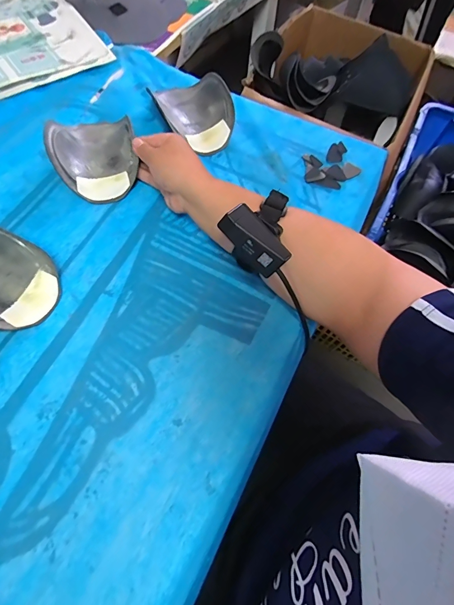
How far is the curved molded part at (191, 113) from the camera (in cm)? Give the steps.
Endpoints: (175, 88), (213, 154)
Physical size: about 10.7 cm
Apparent size = sqrt((213 - 175)^2 + (154 - 88)^2) = 76 px
Focal length: about 350 px
Depth = focal length * physical size / apparent size = 350 * 10.7 / 76 = 49.3 cm
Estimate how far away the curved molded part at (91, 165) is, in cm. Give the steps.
Endpoints: (49, 158), (139, 159)
Physical size: about 11.6 cm
Apparent size = sqrt((139 - 49)^2 + (159 - 158)^2) = 90 px
Depth = focal length * physical size / apparent size = 350 * 11.6 / 90 = 45.1 cm
